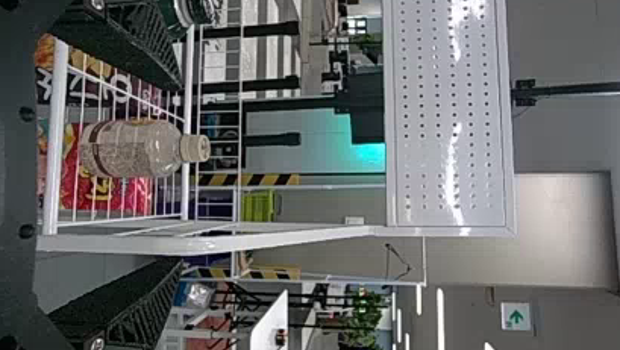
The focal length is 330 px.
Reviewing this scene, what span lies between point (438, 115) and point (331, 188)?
1499 millimetres

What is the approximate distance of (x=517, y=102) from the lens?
1373 millimetres

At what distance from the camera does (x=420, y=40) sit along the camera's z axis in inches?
20.90

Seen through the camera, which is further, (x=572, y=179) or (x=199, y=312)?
(x=572, y=179)

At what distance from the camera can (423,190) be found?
51.3 cm

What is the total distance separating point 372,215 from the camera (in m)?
2.133

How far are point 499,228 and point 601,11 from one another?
2.603m

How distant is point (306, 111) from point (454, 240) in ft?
4.191

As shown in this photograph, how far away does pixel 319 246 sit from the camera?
2.169 meters

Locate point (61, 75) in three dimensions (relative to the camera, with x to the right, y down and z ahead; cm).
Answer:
(-23.2, -9.3, 30.5)

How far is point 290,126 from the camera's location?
231.4cm

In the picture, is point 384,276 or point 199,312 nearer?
point 199,312

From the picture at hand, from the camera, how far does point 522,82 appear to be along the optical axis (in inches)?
53.00

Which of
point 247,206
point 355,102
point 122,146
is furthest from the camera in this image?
point 247,206

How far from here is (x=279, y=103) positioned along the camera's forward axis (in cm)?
151.0

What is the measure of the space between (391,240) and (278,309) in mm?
858

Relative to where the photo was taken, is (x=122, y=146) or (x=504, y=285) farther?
(x=504, y=285)

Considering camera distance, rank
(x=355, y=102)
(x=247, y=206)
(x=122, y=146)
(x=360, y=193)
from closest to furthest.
(x=122, y=146)
(x=355, y=102)
(x=247, y=206)
(x=360, y=193)

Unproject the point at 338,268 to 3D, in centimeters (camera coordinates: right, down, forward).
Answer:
(18.7, 60.6, 212.9)

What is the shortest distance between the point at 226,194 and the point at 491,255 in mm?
1674

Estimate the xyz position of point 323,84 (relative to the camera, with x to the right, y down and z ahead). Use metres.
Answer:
(0.363, -2.399, 8.645)

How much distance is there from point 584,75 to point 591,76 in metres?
0.063

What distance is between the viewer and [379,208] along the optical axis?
83.85 inches
